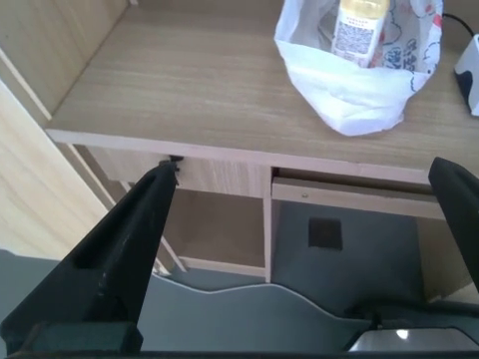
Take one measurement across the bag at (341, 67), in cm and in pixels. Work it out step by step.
Physical size ~ 19.1 cm
Edges: (286, 67), (435, 67)
Size in pixels = 435 - 286 = 149 px
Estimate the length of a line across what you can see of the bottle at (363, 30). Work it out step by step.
Physical size ~ 5.7 cm
Edges: (336, 22), (379, 35)
Size in pixels = sqrt((379 - 336)**2 + (35 - 22)**2) = 45 px
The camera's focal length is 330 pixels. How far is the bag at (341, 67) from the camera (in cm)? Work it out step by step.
Depth = focal length * physical size / size in pixels = 330 * 19.1 / 149 = 42.3 cm
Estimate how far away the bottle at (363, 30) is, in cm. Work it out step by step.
Depth = focal length * physical size / size in pixels = 330 * 5.7 / 45 = 41.8 cm
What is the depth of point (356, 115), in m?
0.420
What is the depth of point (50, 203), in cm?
64.5
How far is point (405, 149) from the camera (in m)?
0.434
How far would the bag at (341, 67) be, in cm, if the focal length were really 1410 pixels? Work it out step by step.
Depth = focal length * physical size / size in pixels = 1410 * 19.1 / 149 = 180.7 cm
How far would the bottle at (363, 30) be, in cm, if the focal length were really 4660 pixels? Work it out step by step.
Depth = focal length * physical size / size in pixels = 4660 * 5.7 / 45 = 590.3 cm
